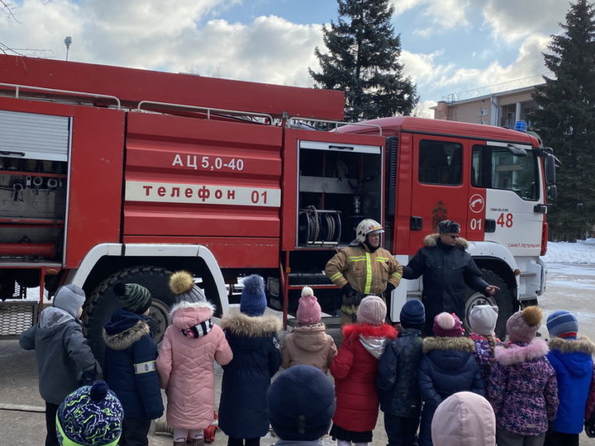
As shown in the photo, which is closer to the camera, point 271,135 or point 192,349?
point 192,349

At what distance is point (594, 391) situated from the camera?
12.0 feet

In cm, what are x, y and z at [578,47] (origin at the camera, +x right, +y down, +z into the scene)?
(1396, -878, 2828)

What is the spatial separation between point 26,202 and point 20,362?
1.89m

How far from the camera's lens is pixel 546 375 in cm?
343

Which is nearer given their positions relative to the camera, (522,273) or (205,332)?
(205,332)

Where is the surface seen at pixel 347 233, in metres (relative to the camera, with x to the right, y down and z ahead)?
(0.64, 0.13, 7.24)

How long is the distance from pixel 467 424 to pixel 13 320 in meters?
4.69

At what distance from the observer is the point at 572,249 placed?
2679 cm

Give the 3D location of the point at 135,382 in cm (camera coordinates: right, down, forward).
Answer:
(-99, 97, 339)

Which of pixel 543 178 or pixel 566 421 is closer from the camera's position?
pixel 566 421

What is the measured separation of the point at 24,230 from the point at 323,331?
11.5 feet

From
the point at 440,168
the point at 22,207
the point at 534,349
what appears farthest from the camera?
the point at 440,168

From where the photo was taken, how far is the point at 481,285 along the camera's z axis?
18.4ft

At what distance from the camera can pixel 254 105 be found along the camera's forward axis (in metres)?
6.38

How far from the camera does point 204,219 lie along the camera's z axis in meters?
5.93

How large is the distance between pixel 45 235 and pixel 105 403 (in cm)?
438

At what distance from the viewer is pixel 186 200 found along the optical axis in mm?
5865

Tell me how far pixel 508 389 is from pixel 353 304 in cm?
213

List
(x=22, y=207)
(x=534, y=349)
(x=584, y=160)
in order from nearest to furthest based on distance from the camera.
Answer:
1. (x=534, y=349)
2. (x=22, y=207)
3. (x=584, y=160)

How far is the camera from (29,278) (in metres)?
5.48

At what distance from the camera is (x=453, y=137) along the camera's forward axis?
23.5 feet

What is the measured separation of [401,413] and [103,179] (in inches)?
143
